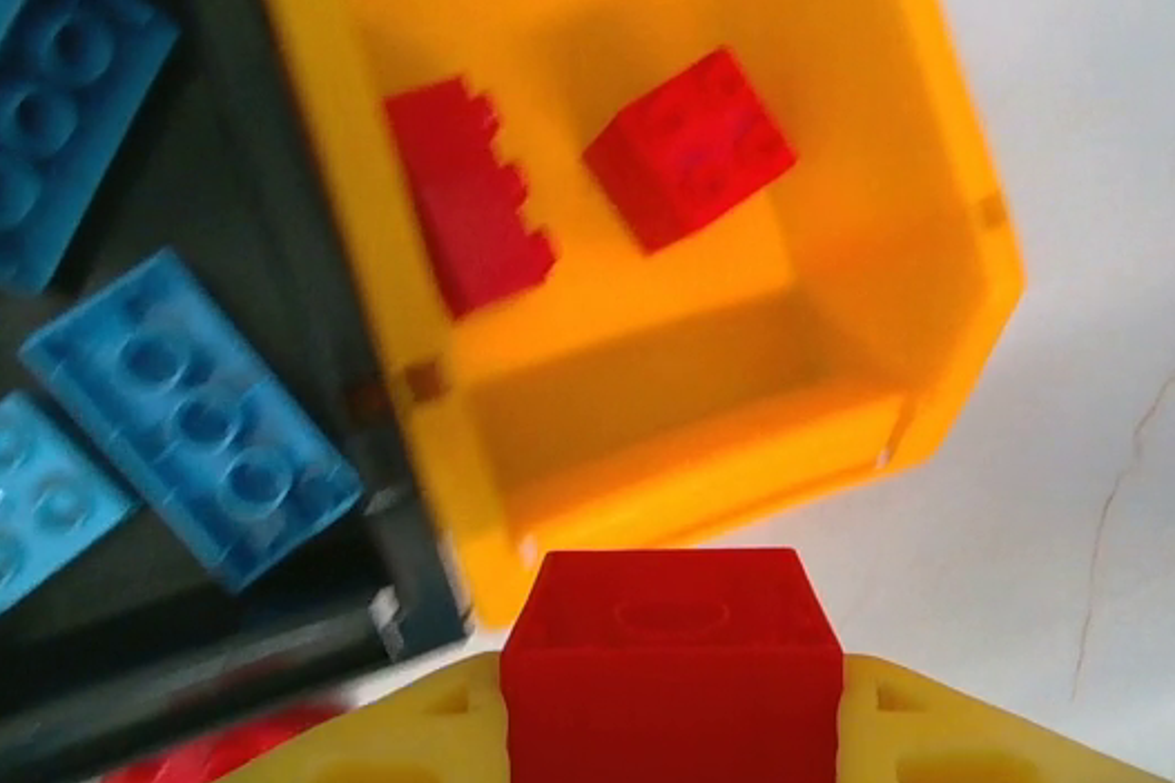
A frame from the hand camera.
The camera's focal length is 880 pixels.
longest side of the long blue brick located at (x=143, y=362): 64 mm.
the long blue brick located at (x=143, y=362) measured width: 33 mm.
measured depth of the long blue brick located at (x=143, y=362): 177 mm.
